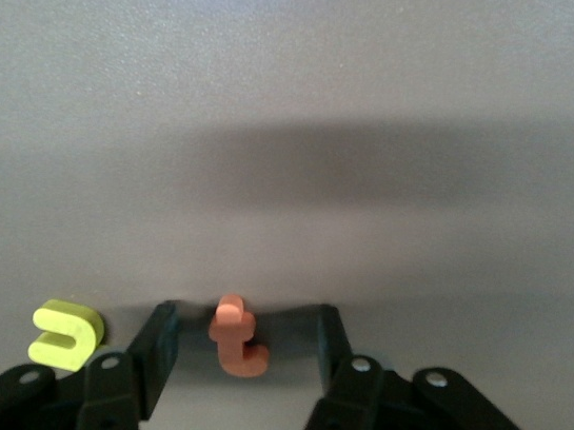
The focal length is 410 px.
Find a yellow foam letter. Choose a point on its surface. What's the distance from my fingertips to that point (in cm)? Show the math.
Where the fingertips would meet: pixel (249, 327), depth ≈ 16.4 cm
Yellow foam letter: pixel (67, 332), depth ≈ 15.0 cm
Forward = object depth - fingertip depth = 15.0 - 16.4 = -1.4 cm
Right of the fingertips ≈ -6.7 cm
Down from the fingertips ≈ -0.3 cm
Straight-line distance = √(forward² + right² + down²) = √((-1.4)² + (-6.7)² + (-0.3)²) = 6.9 cm
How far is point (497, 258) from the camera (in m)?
0.148
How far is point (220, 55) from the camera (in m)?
0.137
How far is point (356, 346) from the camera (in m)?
0.157
